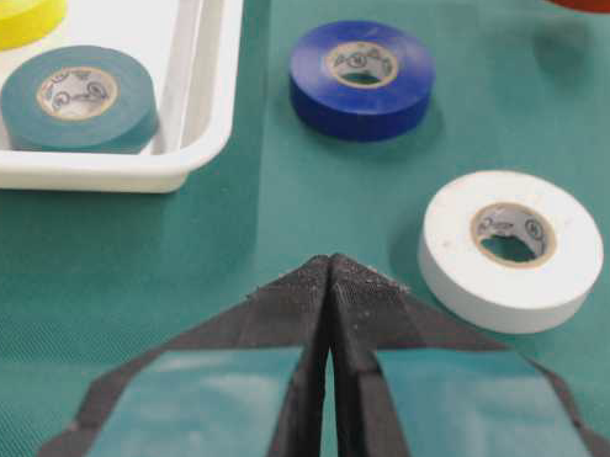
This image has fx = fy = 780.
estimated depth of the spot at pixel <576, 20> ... 488 millimetres.
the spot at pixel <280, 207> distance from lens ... 370 millimetres.
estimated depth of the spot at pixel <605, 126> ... 423 millimetres.
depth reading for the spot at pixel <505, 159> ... 401 millimetres.
